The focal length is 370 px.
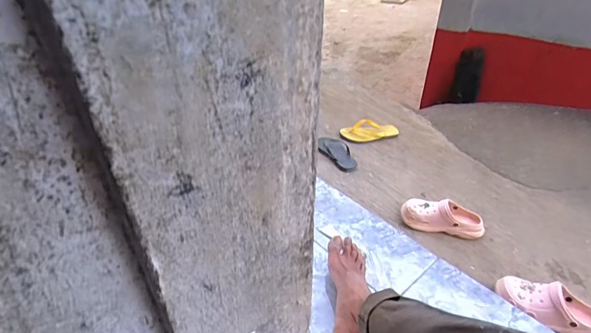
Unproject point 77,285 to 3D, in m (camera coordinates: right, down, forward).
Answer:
(-0.060, 0.033, 0.101)

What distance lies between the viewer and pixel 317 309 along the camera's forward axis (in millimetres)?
841

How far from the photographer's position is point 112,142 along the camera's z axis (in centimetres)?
8.2

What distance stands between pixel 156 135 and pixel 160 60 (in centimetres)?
1.8

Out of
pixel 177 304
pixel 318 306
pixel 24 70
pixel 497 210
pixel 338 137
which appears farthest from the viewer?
pixel 338 137

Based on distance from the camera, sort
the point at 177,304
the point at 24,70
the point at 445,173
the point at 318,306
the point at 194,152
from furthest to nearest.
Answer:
the point at 445,173 > the point at 318,306 > the point at 177,304 > the point at 194,152 > the point at 24,70

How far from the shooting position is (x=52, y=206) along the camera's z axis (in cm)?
8.7

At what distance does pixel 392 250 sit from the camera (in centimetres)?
98.4

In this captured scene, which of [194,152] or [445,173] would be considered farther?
[445,173]

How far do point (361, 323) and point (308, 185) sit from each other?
2.089 feet

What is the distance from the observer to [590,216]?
1229mm

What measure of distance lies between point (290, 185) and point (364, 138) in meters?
1.397

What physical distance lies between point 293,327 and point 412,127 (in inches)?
59.92

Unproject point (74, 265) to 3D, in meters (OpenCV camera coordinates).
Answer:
(-0.058, 0.026, 0.098)

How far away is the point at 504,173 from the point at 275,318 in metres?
1.488

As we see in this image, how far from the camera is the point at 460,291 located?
88.1 centimetres

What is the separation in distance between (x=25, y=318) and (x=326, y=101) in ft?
5.318

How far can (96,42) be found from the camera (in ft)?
0.232

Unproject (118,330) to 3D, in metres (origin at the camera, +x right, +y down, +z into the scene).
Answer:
(-0.057, 0.053, 0.120)

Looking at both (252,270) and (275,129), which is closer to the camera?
(275,129)

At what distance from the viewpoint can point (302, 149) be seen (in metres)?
0.125

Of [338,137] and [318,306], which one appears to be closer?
[318,306]

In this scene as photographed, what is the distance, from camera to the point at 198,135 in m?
0.095
